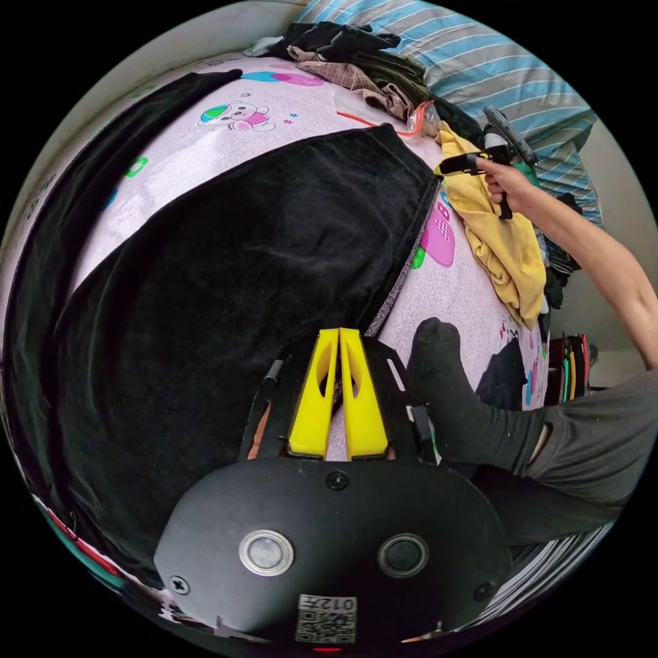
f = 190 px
The point at (168,382) is at a depth of 0.147 meters.
Of the point at (489,312) and the point at (232,287), the lower depth value goes to the point at (232,287).
The Euclidean distance from the point at (260,367) to the point at (388,336) measures 0.164 meters.
In this image, the depth of the point at (388,336) is roughly 0.250 meters.
The actual distance between the point at (232,287) and the point at (203,330) is close to 0.053 meters.
Measured from the camera, the point at (203,330) sits behind the point at (410,466) by 0.119 meters.
As far as I can tell, the point at (260,367) is 0.185 meters from the camera.
